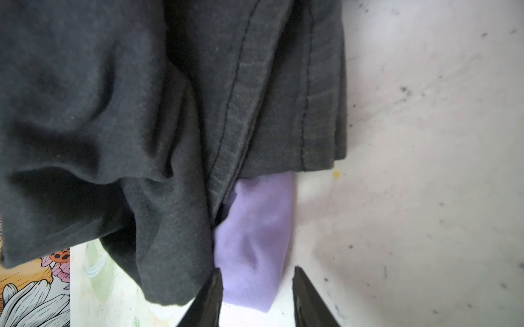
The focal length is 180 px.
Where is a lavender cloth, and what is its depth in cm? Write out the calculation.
Pixel: (253, 233)
Opposite edges: (216, 228), (288, 244)
Apparent size = √((288 − 216)² + (244 − 228)²) = 74 px
Real size ≈ 4.4 cm
Depth = focal length × real size / apparent size = 180 × 4.4 / 74 = 10.7 cm
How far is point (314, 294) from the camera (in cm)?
7.1
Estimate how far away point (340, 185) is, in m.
0.10
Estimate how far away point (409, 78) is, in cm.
8.4
